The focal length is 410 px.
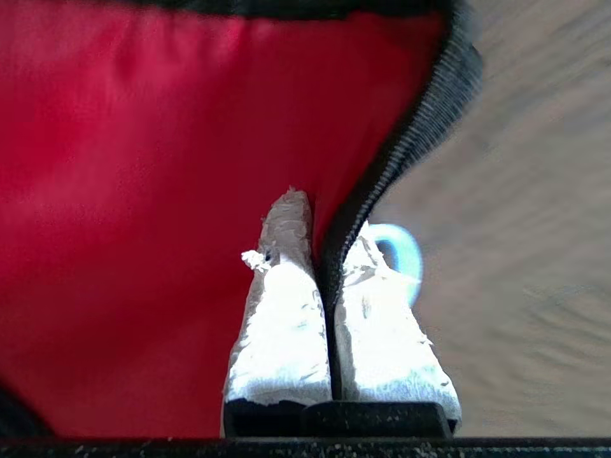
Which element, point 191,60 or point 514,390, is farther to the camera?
point 514,390

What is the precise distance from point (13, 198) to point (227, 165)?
0.353 feet

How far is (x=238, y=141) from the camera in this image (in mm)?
182

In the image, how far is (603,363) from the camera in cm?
20.9

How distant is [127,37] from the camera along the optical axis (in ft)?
0.588

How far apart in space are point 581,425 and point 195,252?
0.231 metres

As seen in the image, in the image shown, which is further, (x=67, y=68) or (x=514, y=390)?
(x=514, y=390)

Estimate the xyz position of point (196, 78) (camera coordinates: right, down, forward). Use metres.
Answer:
(-0.049, -0.067, 0.181)

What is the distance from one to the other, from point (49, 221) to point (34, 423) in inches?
4.34

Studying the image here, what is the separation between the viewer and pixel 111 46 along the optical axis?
179 millimetres

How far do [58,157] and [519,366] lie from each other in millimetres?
255

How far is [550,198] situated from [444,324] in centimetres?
8.1

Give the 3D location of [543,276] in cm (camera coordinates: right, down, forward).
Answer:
(10.7, 2.2, 19.1)

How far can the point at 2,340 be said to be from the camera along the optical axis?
20.2cm

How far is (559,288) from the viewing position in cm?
19.2

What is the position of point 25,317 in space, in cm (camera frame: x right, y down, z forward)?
(-14.4, 4.6, 20.0)

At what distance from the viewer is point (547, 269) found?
18.9cm

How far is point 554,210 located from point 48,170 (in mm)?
227

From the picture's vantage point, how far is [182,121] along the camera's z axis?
184 mm

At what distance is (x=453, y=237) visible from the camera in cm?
19.1
